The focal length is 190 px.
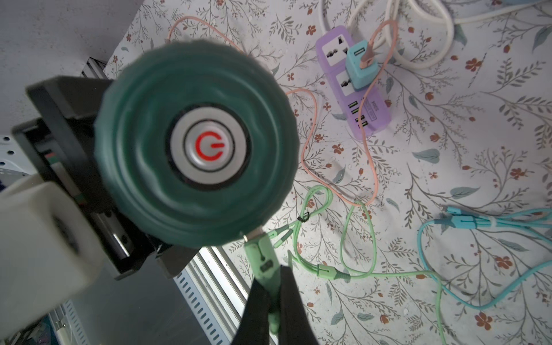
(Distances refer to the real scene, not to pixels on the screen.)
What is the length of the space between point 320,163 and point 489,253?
0.803ft

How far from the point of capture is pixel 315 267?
0.32 metres

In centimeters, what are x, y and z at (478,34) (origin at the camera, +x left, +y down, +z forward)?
(-27.9, -17.0, 26.2)

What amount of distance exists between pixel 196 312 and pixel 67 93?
1.402ft

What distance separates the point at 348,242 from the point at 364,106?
19.6 centimetres

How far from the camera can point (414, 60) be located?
28.5 centimetres

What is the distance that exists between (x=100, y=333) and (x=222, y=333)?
1.204ft

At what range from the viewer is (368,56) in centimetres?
21.4

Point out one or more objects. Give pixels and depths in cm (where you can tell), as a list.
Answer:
- light green cable plug (262, 256)
- purple power strip (339, 70): 29.0 cm

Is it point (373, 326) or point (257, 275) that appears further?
point (373, 326)

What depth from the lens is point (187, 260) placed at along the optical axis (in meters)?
0.14

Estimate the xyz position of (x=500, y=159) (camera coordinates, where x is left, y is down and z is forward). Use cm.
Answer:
(-29.7, -1.1, 25.2)

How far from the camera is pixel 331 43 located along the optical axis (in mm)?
293

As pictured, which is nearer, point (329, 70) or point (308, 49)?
point (329, 70)

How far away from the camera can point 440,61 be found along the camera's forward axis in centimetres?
27.5

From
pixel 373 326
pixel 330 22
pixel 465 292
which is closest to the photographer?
pixel 465 292

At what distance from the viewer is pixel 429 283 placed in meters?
0.27

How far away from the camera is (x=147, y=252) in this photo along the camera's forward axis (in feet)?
0.44
